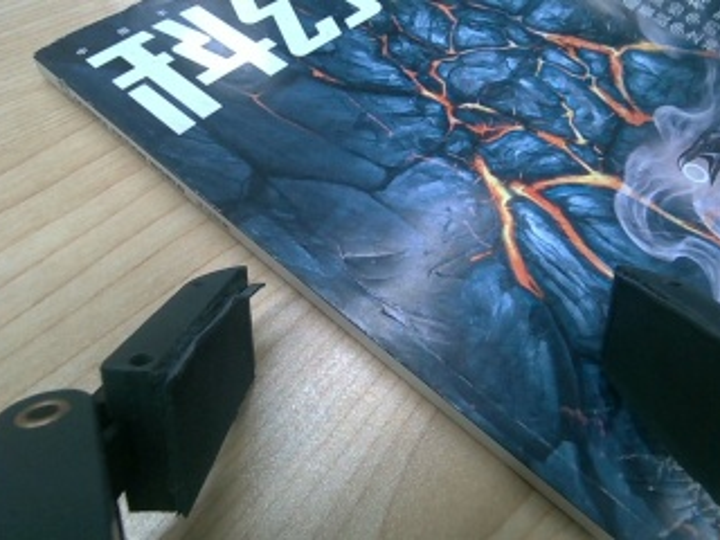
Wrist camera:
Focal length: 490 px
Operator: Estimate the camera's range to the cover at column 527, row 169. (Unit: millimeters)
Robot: 126 mm
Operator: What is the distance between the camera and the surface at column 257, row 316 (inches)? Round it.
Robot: 4 in
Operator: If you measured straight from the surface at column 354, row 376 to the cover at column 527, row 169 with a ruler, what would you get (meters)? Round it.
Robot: 0.07 m
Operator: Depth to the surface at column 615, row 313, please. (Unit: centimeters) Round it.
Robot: 9 cm
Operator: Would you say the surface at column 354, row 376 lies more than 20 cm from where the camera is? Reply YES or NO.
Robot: NO
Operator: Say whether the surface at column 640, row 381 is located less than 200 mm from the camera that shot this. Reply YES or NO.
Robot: YES
